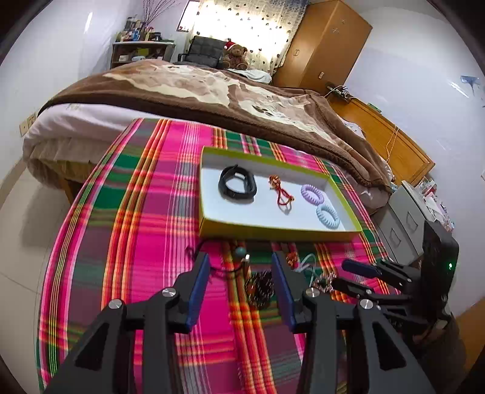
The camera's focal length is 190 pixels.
### For the black wristband to end up at the plaid cloth near (130, 225), does it shift right or left?
left

### In this wrist-camera image, is the black wristband closer to the camera than the plaid cloth near (130, 225) or farther from it?
farther

### Looking at the gripper camera image, is the black wristband wider than 120 mm?
no

